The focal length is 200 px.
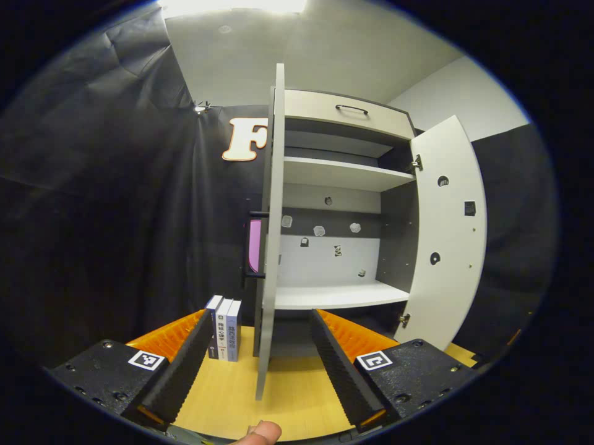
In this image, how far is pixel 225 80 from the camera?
1.233 m

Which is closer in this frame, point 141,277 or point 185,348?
point 185,348

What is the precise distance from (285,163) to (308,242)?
400mm

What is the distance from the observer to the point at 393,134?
567mm

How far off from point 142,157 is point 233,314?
635 millimetres

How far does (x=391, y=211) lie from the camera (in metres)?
0.752

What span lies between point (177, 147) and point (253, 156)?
1.232 ft

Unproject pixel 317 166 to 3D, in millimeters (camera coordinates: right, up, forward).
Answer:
(63, 184, 557)

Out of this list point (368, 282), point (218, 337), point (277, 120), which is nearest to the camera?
point (277, 120)

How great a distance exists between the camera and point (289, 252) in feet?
2.618

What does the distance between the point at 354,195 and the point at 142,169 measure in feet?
2.686

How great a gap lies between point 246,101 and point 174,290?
124.9cm

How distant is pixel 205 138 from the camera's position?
90.2 centimetres

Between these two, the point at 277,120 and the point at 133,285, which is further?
the point at 133,285

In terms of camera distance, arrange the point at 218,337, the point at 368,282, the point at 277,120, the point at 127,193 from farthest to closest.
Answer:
the point at 368,282
the point at 218,337
the point at 127,193
the point at 277,120

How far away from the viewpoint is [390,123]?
567 millimetres

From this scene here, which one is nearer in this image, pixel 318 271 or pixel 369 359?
pixel 369 359

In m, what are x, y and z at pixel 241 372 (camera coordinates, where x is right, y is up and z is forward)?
(-0.157, -0.581, 0.468)

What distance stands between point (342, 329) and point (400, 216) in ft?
2.268

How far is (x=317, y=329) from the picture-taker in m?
0.129

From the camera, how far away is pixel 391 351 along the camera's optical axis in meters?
0.070

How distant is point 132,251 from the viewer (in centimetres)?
44.2

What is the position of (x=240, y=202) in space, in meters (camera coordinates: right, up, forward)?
(-0.268, 0.111, 0.913)
